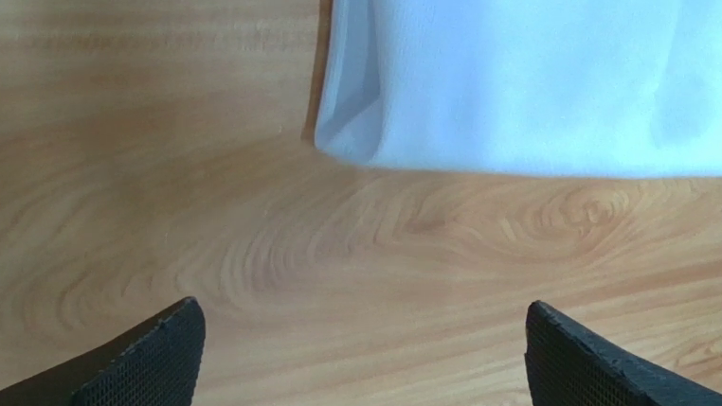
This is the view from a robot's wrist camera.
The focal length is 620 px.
Along the viewing direction, how far away is the spot at pixel [581, 215]?
=> 23.4 cm
Is the spot at pixel [537, 50] more distant from the camera than 27 cm? True or false?
=> false
Check whether the spot at pixel [386, 371] lies at a greater depth than the spot at pixel [584, 107]. True or false?
=> true
